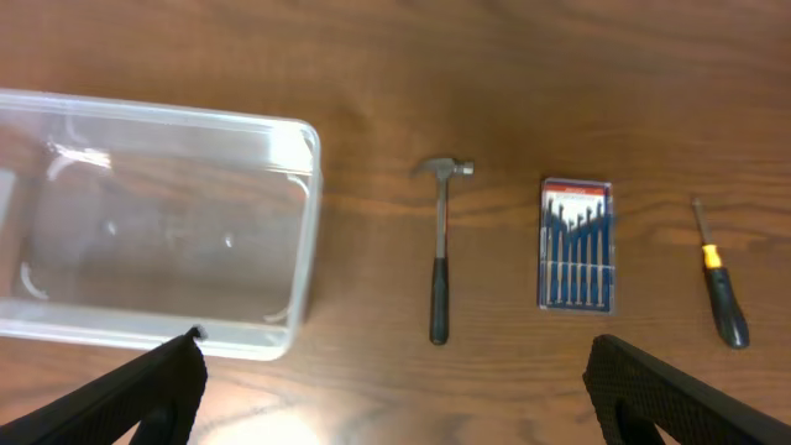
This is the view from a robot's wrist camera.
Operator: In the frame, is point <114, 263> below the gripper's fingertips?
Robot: No
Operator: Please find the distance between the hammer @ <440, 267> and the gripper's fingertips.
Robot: 30.4 cm
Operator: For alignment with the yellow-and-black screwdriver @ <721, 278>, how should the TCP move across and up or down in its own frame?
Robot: Right by 32.1 cm, down by 14.2 cm
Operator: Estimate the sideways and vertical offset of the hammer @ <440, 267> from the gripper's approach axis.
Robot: Right by 4.6 cm, down by 13.5 cm
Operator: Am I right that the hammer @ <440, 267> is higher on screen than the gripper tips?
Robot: Yes
